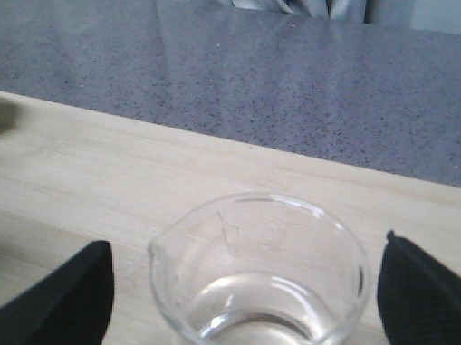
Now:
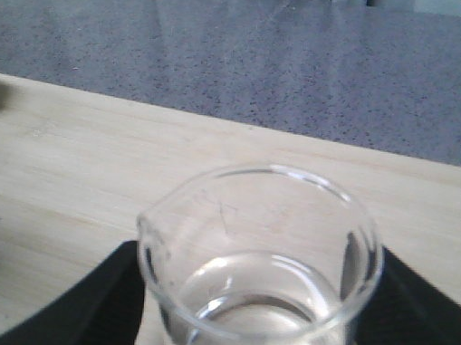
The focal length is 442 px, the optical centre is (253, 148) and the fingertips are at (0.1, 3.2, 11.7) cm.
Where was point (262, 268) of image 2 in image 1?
[261, 288]
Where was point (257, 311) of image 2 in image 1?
[257, 328]
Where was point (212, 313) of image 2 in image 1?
[214, 331]
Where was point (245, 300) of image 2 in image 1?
[246, 317]
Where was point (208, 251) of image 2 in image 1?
[212, 269]
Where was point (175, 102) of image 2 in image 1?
[178, 120]
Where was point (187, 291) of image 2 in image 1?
[191, 310]
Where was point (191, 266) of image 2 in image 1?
[196, 285]
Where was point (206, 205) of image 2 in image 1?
[210, 226]
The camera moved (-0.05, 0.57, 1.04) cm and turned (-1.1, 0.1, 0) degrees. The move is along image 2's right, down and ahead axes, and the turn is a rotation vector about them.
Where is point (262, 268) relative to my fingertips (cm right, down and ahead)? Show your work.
Same point in image 1: (261, 288)
Lens distortion: small, but there's too little parallax to triangulate reliably
Estimated depth ~ 12.1 cm
Right of the camera = (x - centre x) * depth / focal length = (262 - 253) * 12.1 / 442 = 0.2 cm
Down from the camera = (y - centre y) * depth / focal length = (268 - 148) * 12.1 / 442 = 3.3 cm
From the fingertips = (right, down, depth) - fingertips = (0.2, 3.3, 12.1) - (0.1, 3.2, 11.7) = (0.1, 0.1, 0.4) cm
Is that point where the fingertips would close? yes
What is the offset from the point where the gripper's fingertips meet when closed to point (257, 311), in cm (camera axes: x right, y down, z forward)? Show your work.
Same point in image 1: (257, 328)
Lens distortion: small
Corrected for the turn = (257, 328) rotated by (1.1, -0.1, 0) degrees = (256, 318)
Parallax in y = 318 - 311 = 7 px, too small to triangulate
Estimated depth ~ 12.8 cm
Right of the camera = (x - centre x) * depth / focal length = (257 - 253) * 12.8 / 442 = 0.1 cm
Down from the camera = (y - centre y) * depth / focal length = (311 - 148) * 12.8 / 442 = 4.7 cm
From the fingertips = (right, down, depth) - fingertips = (0.1, 4.7, 12.8) - (0.1, 3.2, 11.7) = (0.0, 1.5, 1.1) cm
Is that point where the fingertips would close? maybe
